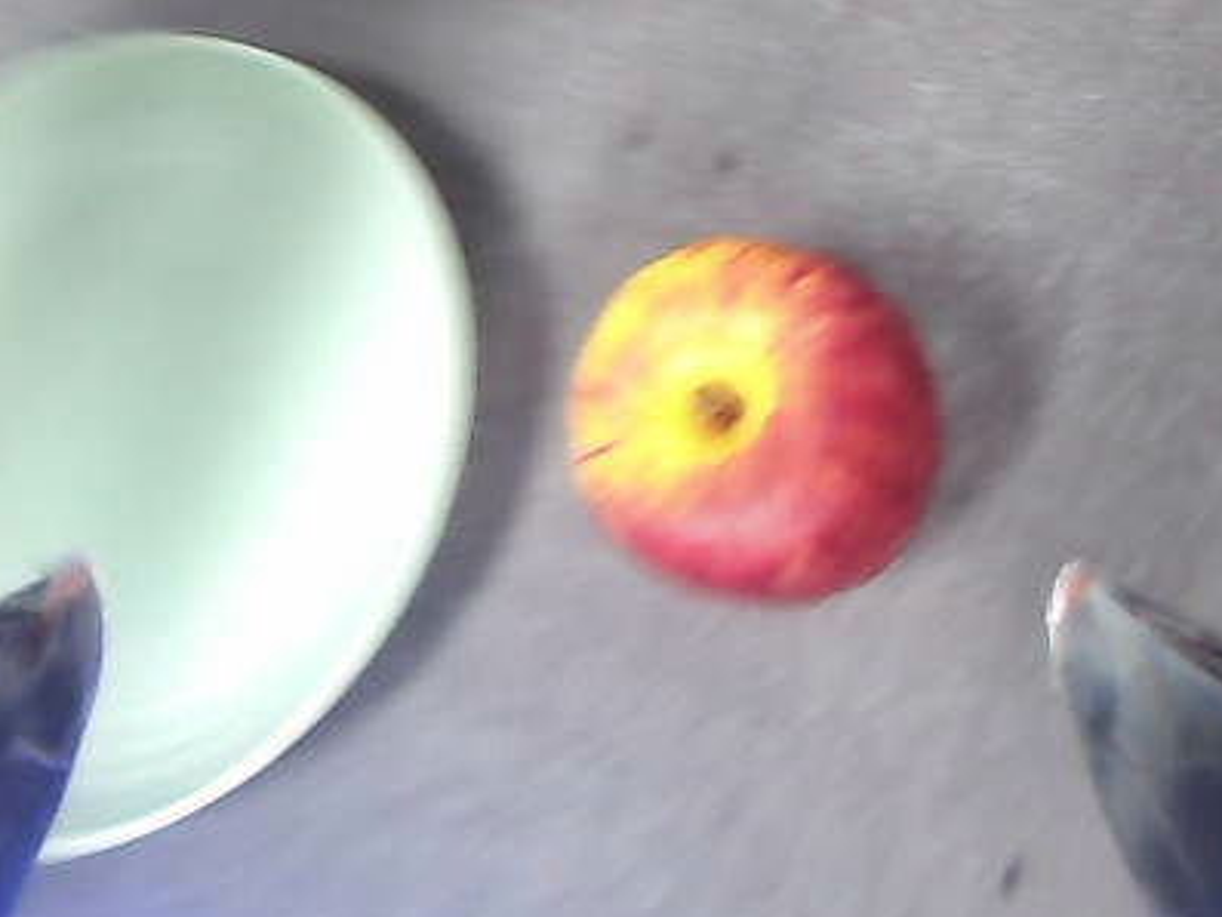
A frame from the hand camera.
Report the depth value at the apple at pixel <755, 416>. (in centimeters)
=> around 24.9 centimeters
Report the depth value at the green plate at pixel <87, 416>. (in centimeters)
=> around 36.1 centimeters
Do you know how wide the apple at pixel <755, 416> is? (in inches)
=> around 2.7 inches
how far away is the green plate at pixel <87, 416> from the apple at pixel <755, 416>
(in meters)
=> around 0.196 meters
